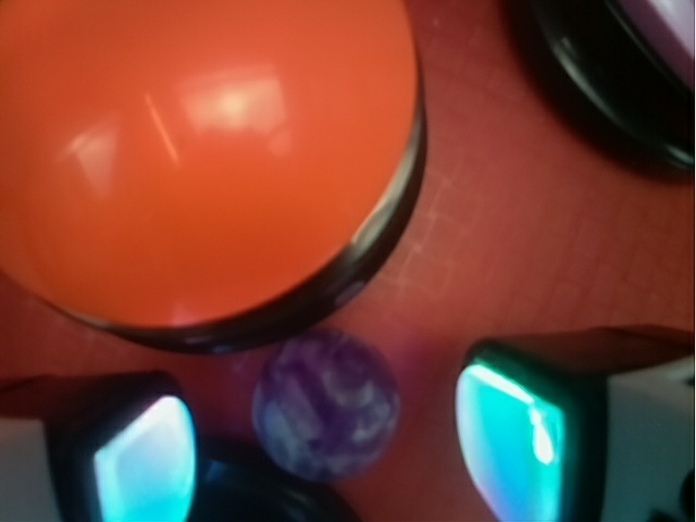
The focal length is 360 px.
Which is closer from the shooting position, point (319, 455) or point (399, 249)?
point (319, 455)

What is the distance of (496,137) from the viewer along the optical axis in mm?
85

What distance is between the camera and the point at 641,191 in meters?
0.086

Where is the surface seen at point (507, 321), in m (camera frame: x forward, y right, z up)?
(0.084, 0.042, -0.013)

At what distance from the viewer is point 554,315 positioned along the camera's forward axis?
8.4cm

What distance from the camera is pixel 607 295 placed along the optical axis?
85 mm

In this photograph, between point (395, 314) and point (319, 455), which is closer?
point (319, 455)

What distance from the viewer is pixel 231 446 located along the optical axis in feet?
0.253

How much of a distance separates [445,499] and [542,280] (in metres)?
0.057

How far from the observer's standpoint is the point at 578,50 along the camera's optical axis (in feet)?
0.241

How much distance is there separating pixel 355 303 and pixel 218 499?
0.048 meters

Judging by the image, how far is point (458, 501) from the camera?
0.082m

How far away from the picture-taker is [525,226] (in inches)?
3.33

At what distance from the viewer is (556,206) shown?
0.279 feet

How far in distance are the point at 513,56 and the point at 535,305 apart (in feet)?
0.203

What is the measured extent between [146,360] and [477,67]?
10.5 cm

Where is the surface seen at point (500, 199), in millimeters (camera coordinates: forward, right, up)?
(84, 41, 16)

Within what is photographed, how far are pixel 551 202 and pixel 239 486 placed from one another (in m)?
0.094

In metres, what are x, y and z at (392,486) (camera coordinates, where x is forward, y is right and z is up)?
(0.081, 0.014, -0.051)

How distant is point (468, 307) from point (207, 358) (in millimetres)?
61

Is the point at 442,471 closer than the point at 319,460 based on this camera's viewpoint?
No
